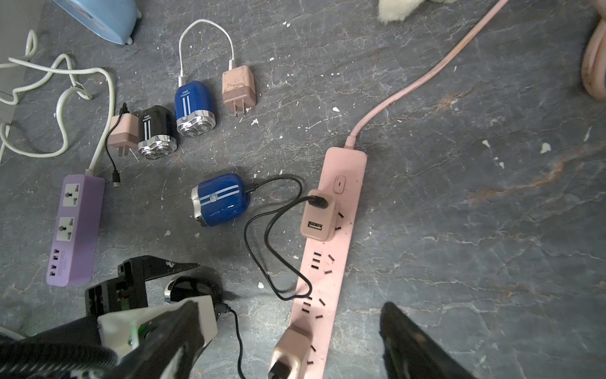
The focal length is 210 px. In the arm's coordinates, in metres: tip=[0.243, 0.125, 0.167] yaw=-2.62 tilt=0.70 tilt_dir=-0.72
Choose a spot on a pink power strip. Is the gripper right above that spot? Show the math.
Pink power strip: at (347, 163)
Going straight down, the gripper lands at: (326, 268)
Gap right in the image ~ 0.025 m
Gap up in the image ~ 0.101 m
Image right, in the arm's axes = (cos(yaw), sin(yaw)) = (cos(-2.62), sin(-2.62)) = (-0.867, -0.498)
Image up, in the arm's axes = (-sin(yaw), cos(yaw)) = (0.498, -0.867)
Move = gap right * image right + gap up * image up = 0.025 * (-0.867, -0.498) + 0.101 * (0.498, -0.867) = (0.029, -0.100) m
New position = tip + move = (0.243, 0.125) + (0.029, -0.100) = (0.272, 0.025) m
Distance to move = sqrt(0.029**2 + (-0.100)**2) = 0.104 m
Lined up (within 0.02 m)? 0.104 >= 0.02, so no
